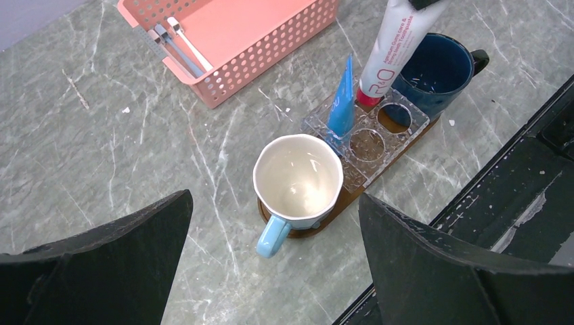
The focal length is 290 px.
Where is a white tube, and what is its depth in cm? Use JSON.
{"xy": [396, 47], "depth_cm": 24.4}
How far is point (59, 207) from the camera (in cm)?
41.5
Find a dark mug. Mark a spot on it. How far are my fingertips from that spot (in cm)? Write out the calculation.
Where the fingertips would meet: at (274, 198), depth ~ 14.9 cm
Dark mug: at (436, 68), depth ~ 38.0 cm
Forward = object depth - fingertip depth = 38.0 - 14.9 = 23.1 cm
Right of the fingertips ~ 20.4 cm
Down from the fingertips ~ -14.4 cm
Straight-line distance = sqrt(forward**2 + right**2 + down**2) = sqrt(23.1**2 + 20.4**2 + (-14.4)**2) = 34.0 cm
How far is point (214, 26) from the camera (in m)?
0.515
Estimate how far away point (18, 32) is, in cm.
52.5
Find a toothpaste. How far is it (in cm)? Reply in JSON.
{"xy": [342, 101], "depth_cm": 27.8}
